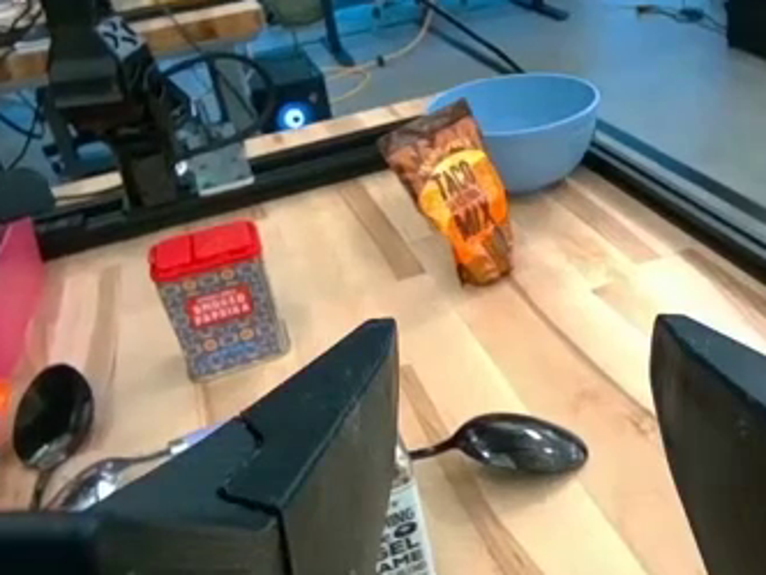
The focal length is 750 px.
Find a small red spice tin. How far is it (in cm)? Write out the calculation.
Location: (208, 271)
Edges: (198, 234), (240, 366)
Apparent size = sqrt((240 - 198)**2 + (366 - 234)**2) = 139 px
Real size ~ 8.8 cm
Distance from the camera = focal length * real size / apparent size = 750 * 8.8 / 139 = 47.5 cm
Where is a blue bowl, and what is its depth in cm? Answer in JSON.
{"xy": [531, 107], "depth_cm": 70.2}
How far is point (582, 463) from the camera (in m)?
0.37
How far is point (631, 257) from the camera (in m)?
0.54
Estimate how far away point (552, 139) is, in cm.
59.7
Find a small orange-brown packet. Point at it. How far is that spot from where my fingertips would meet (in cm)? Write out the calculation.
Where the fingertips would meet: at (542, 356), depth ~ 10.9 cm
Small orange-brown packet: at (434, 153), depth ~ 50.9 cm
Ahead = object depth - fingertip depth = 50.9 - 10.9 = 40.0 cm
Right of the fingertips ~ -3.4 cm
Down from the fingertips ~ -6.9 cm
Straight-line distance = sqrt(ahead**2 + right**2 + down**2) = sqrt(40.0**2 + (-3.4)**2 + (-6.9)**2) = 40.7 cm
